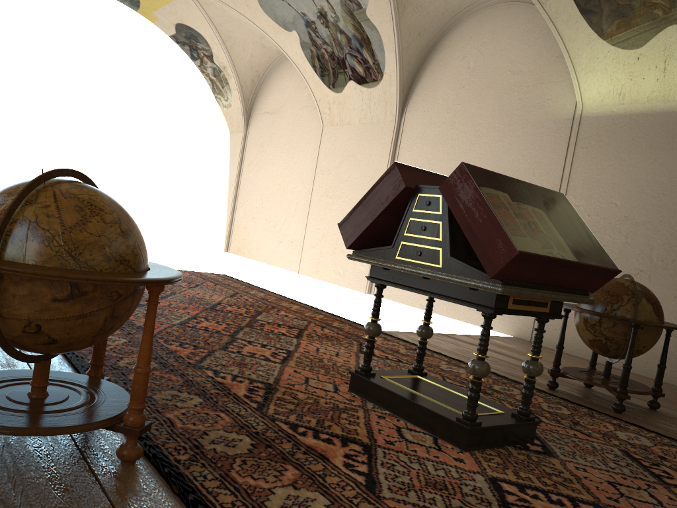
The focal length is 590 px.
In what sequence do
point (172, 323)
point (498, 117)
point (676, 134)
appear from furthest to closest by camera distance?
point (498, 117) → point (676, 134) → point (172, 323)

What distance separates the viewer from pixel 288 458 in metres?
3.37

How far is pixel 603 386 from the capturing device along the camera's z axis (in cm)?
621

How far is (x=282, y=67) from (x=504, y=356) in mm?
13476

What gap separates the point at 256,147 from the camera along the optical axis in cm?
1956

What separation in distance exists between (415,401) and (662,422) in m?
3.23

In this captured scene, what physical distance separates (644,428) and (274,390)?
11.6 feet

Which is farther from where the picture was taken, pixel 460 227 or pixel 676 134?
pixel 676 134

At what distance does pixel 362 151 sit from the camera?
48.7 feet

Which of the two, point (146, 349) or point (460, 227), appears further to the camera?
point (460, 227)

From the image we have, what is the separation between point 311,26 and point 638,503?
1343cm

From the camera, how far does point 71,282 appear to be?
2689 mm

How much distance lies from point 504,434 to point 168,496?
2.48 m

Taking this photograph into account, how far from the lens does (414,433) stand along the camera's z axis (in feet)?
13.8

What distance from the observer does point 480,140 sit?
11938mm

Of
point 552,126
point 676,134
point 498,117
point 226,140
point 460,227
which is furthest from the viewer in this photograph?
point 226,140

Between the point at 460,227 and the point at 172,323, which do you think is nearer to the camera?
the point at 460,227

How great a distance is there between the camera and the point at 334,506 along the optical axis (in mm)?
2886

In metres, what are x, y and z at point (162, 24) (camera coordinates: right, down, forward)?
(-5.72, -7.84, 19.10)

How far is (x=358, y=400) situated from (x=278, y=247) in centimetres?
1320

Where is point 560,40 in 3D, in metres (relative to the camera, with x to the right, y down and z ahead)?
(3.79, -3.85, 10.00)

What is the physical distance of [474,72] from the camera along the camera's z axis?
483 inches

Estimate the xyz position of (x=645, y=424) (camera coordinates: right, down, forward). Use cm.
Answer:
(304, 157, 579)
